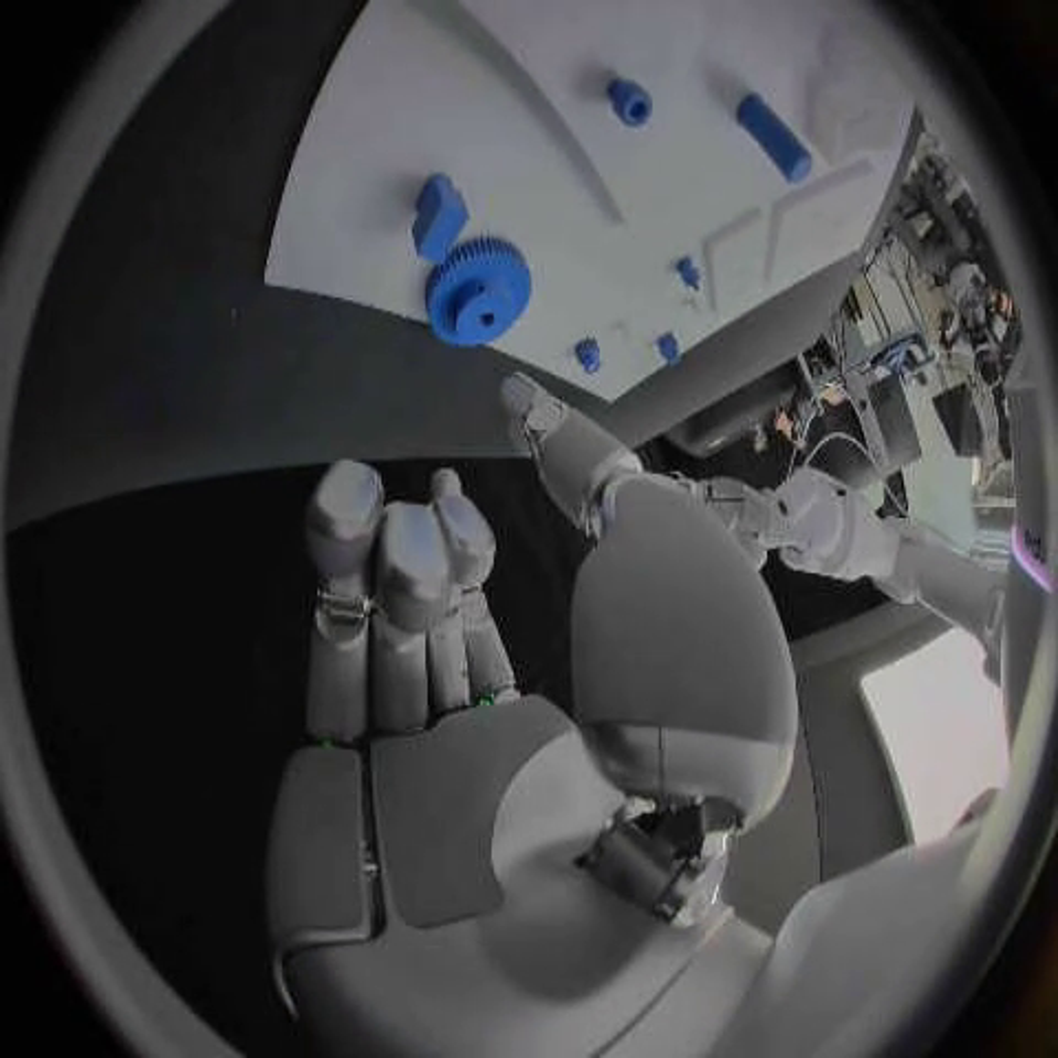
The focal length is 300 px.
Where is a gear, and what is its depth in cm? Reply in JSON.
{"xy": [479, 292], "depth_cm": 12.9}
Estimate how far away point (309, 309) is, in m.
0.112
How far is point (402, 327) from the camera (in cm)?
15.5
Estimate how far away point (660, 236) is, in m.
0.145
